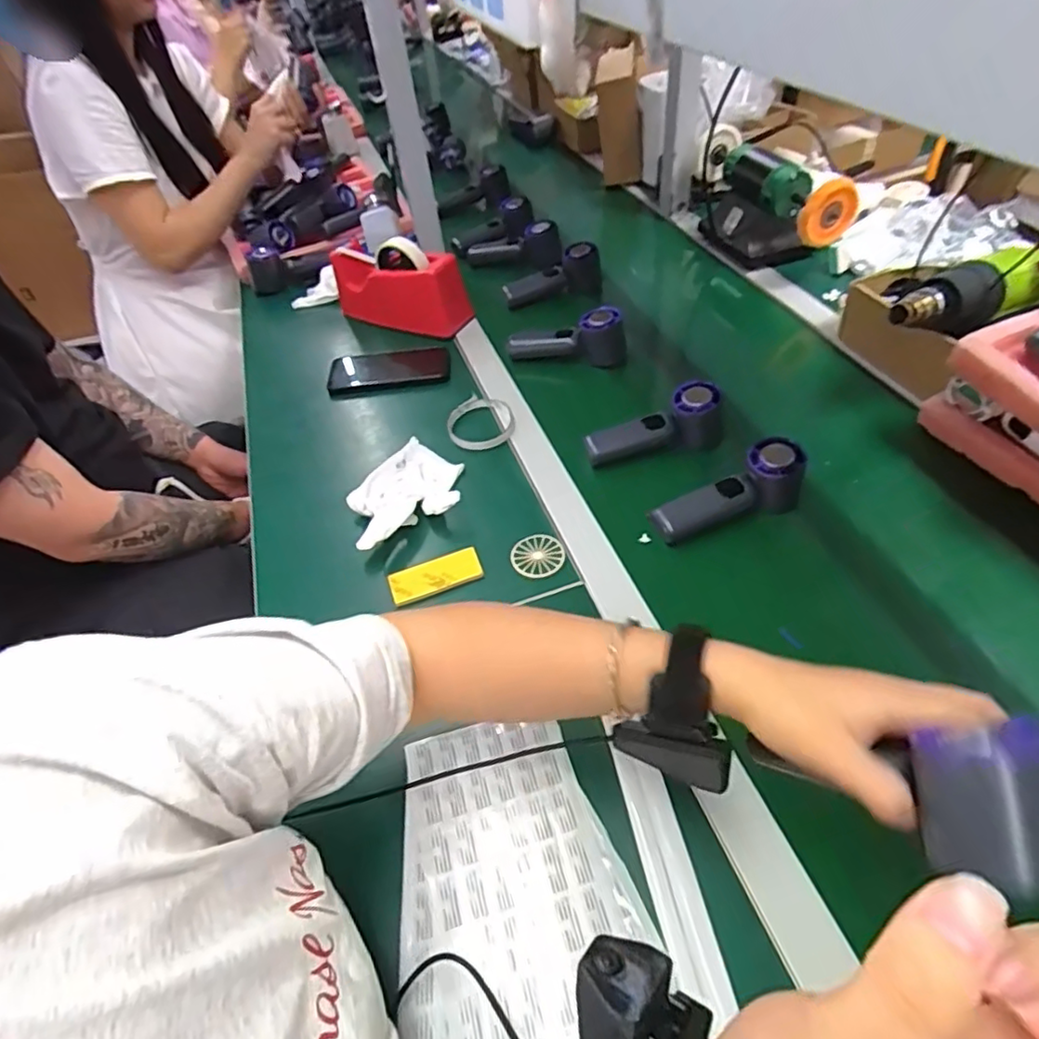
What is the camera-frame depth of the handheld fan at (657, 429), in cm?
68.5
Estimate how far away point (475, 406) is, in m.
0.732
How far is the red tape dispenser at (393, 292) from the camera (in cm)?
90.2
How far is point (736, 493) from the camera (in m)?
0.587
